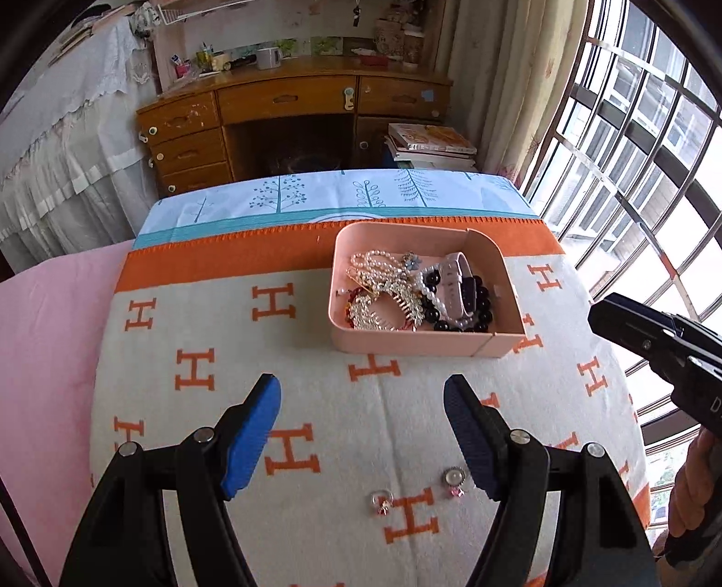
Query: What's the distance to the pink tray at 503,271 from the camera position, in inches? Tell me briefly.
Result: The pink tray at 503,271 lies at roughly 10.4 inches from the camera.
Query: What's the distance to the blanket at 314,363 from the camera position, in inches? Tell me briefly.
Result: The blanket at 314,363 lies at roughly 9.7 inches from the camera.
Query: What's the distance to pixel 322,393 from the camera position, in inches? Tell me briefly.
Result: Pixel 322,393 lies at roughly 9.1 inches from the camera.
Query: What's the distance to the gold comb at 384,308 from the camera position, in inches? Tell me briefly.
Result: The gold comb at 384,308 lies at roughly 11.0 inches from the camera.
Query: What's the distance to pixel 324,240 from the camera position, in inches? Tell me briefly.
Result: Pixel 324,240 lies at roughly 13.1 inches from the camera.
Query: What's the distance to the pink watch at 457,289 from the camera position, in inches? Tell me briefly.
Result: The pink watch at 457,289 lies at roughly 9.4 inches from the camera.
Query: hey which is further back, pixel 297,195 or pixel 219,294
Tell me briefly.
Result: Of pixel 297,195 and pixel 219,294, the more distant from the viewpoint is pixel 297,195.
